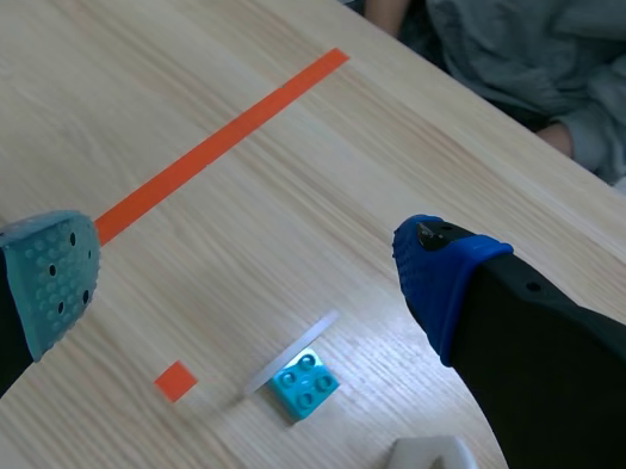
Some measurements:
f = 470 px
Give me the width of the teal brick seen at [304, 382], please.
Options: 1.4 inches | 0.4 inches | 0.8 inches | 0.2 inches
1.4 inches
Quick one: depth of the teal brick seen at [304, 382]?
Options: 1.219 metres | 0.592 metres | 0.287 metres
0.287 metres
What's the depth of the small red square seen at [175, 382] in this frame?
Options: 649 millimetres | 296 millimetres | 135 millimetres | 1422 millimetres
296 millimetres
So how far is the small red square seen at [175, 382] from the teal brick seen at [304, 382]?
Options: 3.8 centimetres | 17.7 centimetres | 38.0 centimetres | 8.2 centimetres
8.2 centimetres
